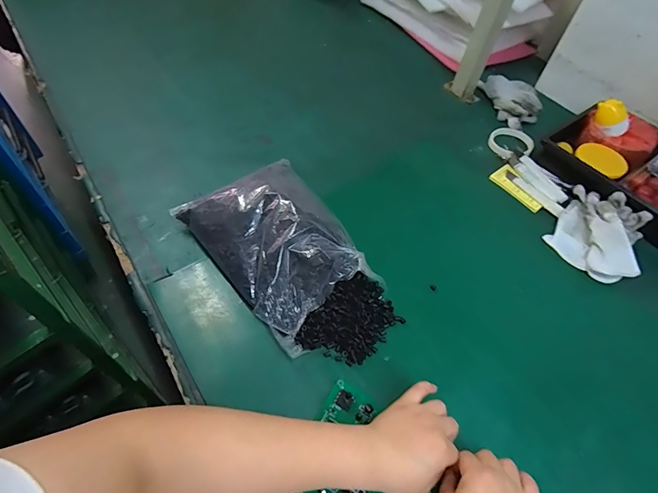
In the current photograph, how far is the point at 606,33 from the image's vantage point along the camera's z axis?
81.8 centimetres

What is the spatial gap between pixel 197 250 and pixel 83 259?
88.2 cm

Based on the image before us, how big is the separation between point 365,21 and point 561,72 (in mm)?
559

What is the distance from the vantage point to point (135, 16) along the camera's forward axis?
121.5 cm

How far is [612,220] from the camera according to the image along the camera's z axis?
64.0 centimetres

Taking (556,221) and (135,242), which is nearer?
(135,242)

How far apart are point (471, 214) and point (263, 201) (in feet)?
1.29

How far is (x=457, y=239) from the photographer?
68.3 centimetres

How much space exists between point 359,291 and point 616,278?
41.5 centimetres

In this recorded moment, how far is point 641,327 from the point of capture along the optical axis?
0.56 metres

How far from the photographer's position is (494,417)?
468mm

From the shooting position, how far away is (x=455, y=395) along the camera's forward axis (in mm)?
481

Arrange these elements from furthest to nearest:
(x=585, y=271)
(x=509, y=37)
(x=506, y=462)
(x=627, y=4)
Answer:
1. (x=509, y=37)
2. (x=627, y=4)
3. (x=585, y=271)
4. (x=506, y=462)

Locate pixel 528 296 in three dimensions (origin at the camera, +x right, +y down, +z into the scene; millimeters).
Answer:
(340, 85, 637)

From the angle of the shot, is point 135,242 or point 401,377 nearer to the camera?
point 401,377

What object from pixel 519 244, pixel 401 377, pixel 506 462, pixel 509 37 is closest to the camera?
pixel 506 462

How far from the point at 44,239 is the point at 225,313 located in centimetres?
90.5

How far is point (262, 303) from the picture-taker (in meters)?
0.48

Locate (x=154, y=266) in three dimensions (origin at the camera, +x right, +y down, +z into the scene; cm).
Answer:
(-25.7, 3.0, 55.0)

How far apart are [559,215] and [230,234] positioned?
1.895 ft

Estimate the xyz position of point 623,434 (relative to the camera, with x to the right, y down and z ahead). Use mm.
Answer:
(391, 250, 495)

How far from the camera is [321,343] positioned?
1.641 feet

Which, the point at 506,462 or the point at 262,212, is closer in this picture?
the point at 506,462
